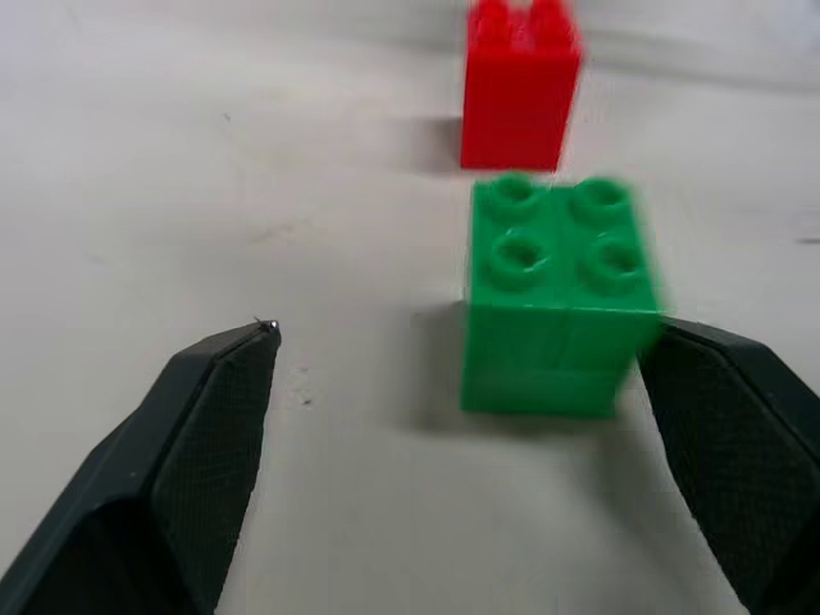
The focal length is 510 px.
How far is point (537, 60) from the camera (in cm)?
13.1
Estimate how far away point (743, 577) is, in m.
0.068
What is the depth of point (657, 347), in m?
0.090
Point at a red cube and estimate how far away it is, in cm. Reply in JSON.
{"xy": [522, 50], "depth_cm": 13.1}
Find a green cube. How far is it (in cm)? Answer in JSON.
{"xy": [561, 304], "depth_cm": 8.2}
